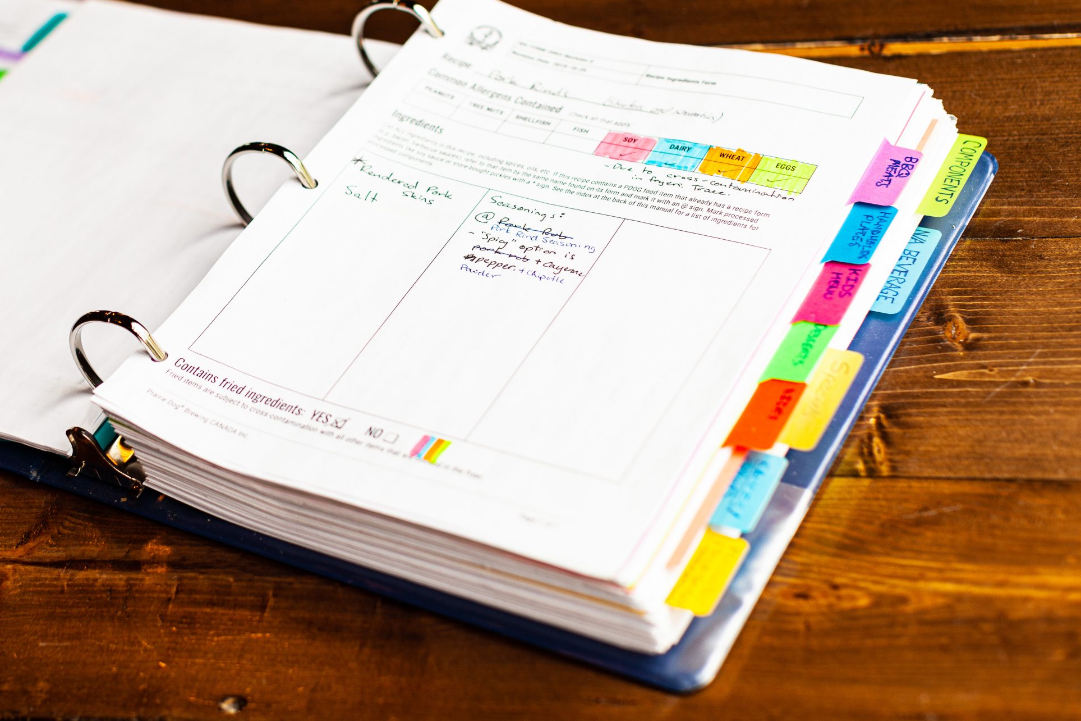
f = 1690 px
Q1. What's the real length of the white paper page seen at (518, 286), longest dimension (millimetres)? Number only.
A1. 299

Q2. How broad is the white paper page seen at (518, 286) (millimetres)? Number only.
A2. 206

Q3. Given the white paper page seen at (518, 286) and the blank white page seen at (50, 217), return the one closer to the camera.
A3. white paper page

